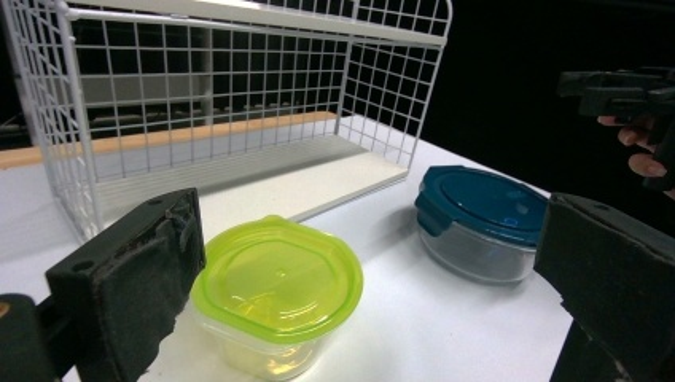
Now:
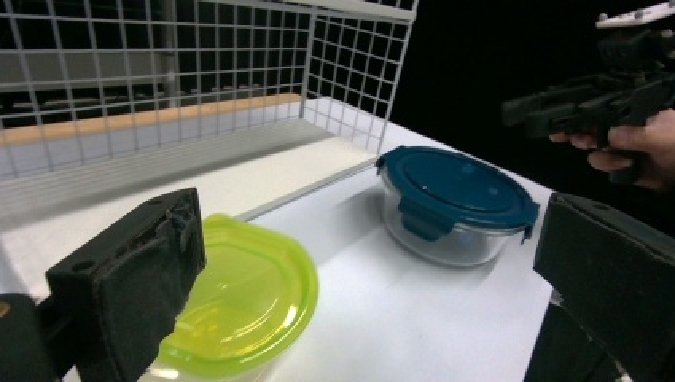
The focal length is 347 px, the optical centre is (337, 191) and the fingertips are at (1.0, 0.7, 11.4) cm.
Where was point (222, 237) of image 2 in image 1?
[278, 235]
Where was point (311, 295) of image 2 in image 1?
[356, 287]
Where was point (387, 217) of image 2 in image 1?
[421, 228]
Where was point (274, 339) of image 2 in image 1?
[324, 320]
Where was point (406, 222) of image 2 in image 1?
[440, 235]
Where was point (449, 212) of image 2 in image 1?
[484, 228]
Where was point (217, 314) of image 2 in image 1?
[276, 297]
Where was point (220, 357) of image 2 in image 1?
[278, 329]
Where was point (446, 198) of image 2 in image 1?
[481, 215]
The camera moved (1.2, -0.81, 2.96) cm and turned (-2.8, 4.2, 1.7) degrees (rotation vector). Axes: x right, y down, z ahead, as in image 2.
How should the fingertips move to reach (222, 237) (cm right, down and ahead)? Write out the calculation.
In image 1: (278, 235)
Lens distortion: small
Corrected for the turn = (278, 235) rotated by (2.8, -4.2, -1.7) degrees = (253, 221)
Parallax in x = 253 − 222 = 31 px
Pixels from centre = 253 − 337 = -84 px
Depth = (focal length × move right − pixels from centre × move ahead) / parallax = (347 × 1.2 − (-84) × 2.96) / 31 = (416.4 − (-248.64)) / 31 = 665.04 / 31 = 21.5 cm
Right of the camera = (x − centre x) × depth / focal length = (222 − 337) × 21.5 / 347 = -7.1 cm
Down from the camera = (y − centre y) × depth / focal length = (237 − 191) × 21.5 / 347 = 2.9 cm
Offset = (right, down, depth) − fingertips = (-7.1, 2.9, 21.5) − (1.0, 0.7, 11.4) = (-8.1, 2.2, 10.1) cm
Between the fingers? no
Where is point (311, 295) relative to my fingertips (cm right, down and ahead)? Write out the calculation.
In image 1: (356, 287)
Lens distortion: small
Corrected for the turn = (356, 287) rotated by (2.8, -4.2, -1.7) degrees = (333, 269)
Parallax in y = 269 − 295 = -26 px
Pixels from centre = 269 − 191 = 78 px
Depth = (focal length × move down − pixels from centre × move ahead) / parallax = (347 × (-0.81) − 78 × 2.96) / (-26) = (-281.07 − 230.88) / (-26) = -511.95 / (-26) = 19.7 cm
Right of the camera = (x − centre x) × depth / focal length = (311 − 337) × 19.7 / 347 = -1.5 cm
Down from the camera = (y − centre y) × depth / focal length = (295 − 191) × 19.7 / 347 = 5.9 cm
Offset = (right, down, depth) − fingertips = (-1.5, 5.9, 19.7) − (1.0, 0.7, 11.4) = (-2.5, 5.2, 8.3) cm
Between the fingers? no
